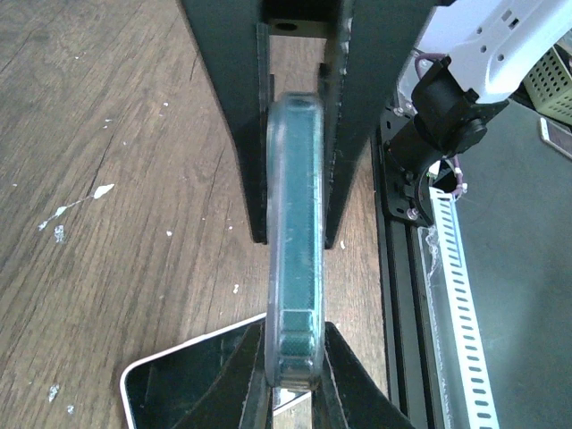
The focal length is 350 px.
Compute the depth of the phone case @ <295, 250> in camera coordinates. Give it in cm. 7.0
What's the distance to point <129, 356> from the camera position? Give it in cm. 25.9
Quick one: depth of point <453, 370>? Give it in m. 0.361
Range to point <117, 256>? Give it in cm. 29.0
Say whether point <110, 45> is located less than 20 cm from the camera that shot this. No.
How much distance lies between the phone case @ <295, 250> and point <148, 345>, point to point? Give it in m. 0.244
